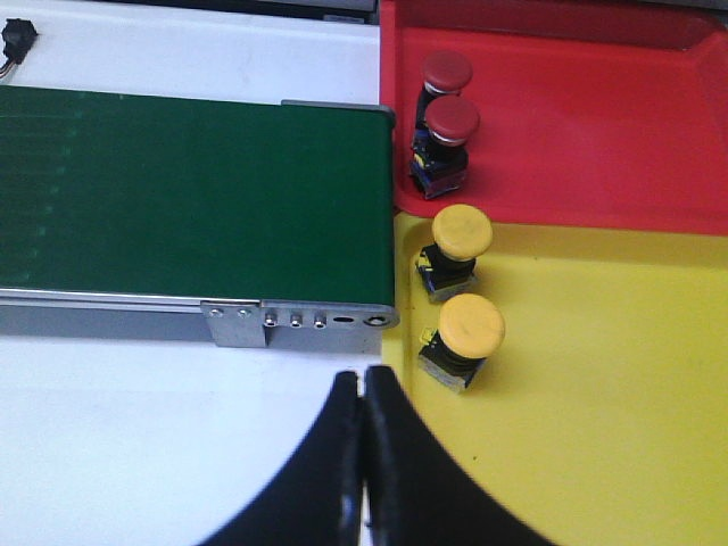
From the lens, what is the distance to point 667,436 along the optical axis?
0.366m

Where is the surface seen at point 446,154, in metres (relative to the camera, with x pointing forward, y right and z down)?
(0.406, 0.062, -0.077)

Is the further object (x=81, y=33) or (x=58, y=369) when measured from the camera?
(x=81, y=33)

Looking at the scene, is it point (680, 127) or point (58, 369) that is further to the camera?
point (680, 127)

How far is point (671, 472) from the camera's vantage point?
355 millimetres

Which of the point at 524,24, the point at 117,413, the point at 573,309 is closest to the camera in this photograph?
the point at 117,413

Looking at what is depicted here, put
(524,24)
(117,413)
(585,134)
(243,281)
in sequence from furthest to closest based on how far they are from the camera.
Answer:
(524,24) > (585,134) > (117,413) > (243,281)

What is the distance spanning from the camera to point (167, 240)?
1.097 ft

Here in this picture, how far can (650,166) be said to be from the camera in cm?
47.6

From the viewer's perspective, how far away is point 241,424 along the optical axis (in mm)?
353

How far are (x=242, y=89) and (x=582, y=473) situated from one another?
39.4 cm

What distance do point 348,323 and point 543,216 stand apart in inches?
6.76

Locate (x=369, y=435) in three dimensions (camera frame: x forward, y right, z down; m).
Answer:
(0.089, 0.001, 0.028)

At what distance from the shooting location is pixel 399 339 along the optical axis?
36.1 centimetres

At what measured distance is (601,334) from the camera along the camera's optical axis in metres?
0.397

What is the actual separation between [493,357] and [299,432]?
140 mm

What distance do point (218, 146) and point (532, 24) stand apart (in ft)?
1.093

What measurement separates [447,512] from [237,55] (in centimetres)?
50.6

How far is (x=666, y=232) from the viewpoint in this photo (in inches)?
16.03

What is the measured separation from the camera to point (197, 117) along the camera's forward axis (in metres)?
0.380

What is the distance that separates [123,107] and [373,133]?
0.169 metres

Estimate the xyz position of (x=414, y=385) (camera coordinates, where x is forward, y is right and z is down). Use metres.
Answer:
(0.373, 0.036, 0.083)
